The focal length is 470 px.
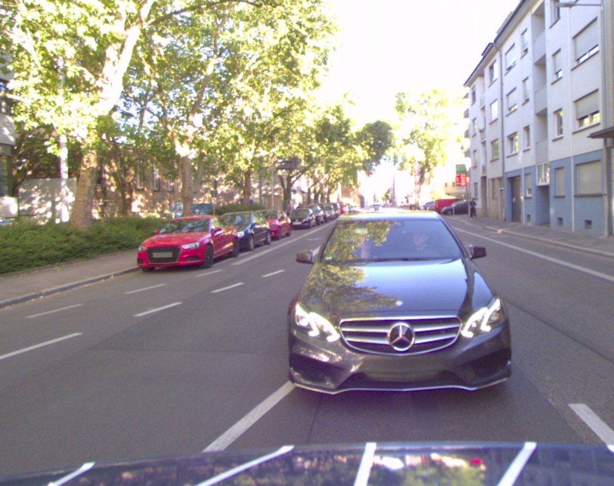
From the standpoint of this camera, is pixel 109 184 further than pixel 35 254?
Yes

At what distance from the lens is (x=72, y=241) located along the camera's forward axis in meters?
14.7

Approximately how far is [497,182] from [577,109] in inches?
572

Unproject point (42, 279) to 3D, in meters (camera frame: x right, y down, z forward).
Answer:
(-6.22, 0.82, 12.55)

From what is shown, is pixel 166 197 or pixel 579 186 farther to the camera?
pixel 166 197

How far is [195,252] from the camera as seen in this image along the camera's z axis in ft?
41.7

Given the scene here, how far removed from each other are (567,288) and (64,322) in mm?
8736

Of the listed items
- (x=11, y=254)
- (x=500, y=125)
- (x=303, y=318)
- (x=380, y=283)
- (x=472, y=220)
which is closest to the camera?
(x=303, y=318)

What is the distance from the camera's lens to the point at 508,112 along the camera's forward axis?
96.4 feet

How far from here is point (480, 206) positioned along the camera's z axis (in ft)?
127

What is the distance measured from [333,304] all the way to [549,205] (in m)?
24.4

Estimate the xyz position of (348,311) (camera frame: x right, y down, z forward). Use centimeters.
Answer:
(36, 53, 371)

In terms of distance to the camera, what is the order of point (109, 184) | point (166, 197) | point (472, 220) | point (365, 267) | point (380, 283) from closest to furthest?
point (380, 283), point (365, 267), point (472, 220), point (109, 184), point (166, 197)

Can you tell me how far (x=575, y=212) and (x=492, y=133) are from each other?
16.2 m

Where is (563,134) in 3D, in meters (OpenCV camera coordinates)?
(12.79, -5.33, 21.41)

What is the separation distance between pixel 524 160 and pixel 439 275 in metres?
25.1

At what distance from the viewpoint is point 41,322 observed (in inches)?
335

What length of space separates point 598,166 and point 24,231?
19669 mm

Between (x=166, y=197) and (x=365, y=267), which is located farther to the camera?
(x=166, y=197)

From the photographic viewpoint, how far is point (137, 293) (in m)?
10.5

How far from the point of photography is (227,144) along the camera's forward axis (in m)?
31.2

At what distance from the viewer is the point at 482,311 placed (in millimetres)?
3710

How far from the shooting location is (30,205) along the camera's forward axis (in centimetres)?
4032
